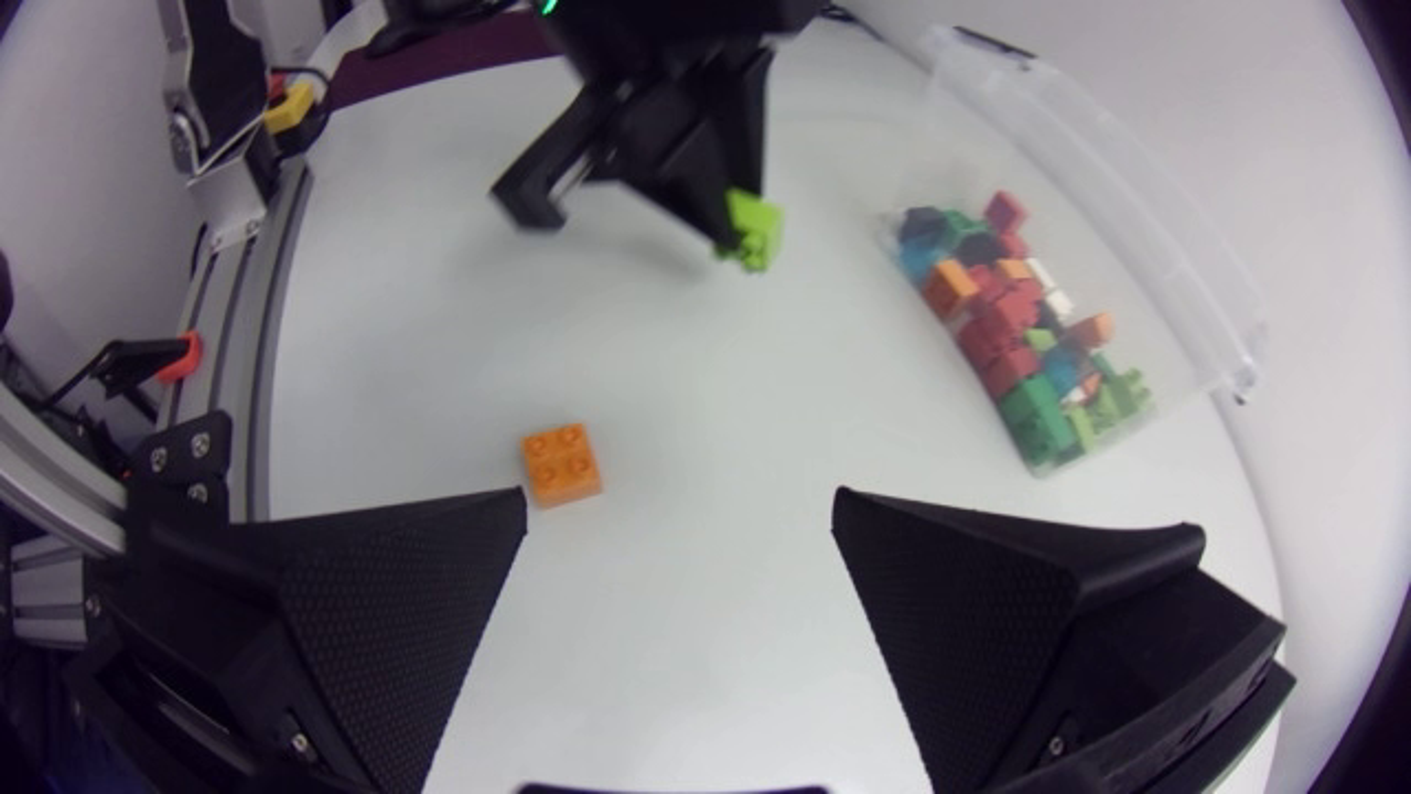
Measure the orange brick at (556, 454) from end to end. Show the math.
Physical size: about 3.7 cm
Edges: (549, 428), (571, 502)
Apparent size = sqrt((571 - 549)^2 + (502 - 428)^2) = 77 px
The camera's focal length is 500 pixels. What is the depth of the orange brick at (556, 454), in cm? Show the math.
Depth = focal length * physical size / apparent size = 500 * 3.7 / 77 = 24.0 cm
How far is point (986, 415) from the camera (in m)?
0.294
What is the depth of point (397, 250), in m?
0.311
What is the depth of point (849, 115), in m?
0.501
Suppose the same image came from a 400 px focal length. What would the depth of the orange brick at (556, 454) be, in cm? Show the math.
Depth = focal length * physical size / apparent size = 400 * 3.7 / 77 = 19.2 cm
